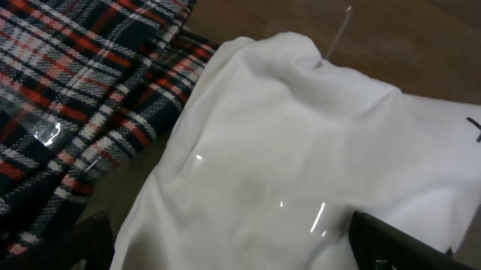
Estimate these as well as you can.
TCP to the garment near (104, 58) along tool axis - 6.9 centimetres
TCP lateral offset to the garment near (104, 58) - left by 7.6 centimetres
the garment near (104, 58) vertical offset from gripper line, tool frame - up by 5.3 centimetres
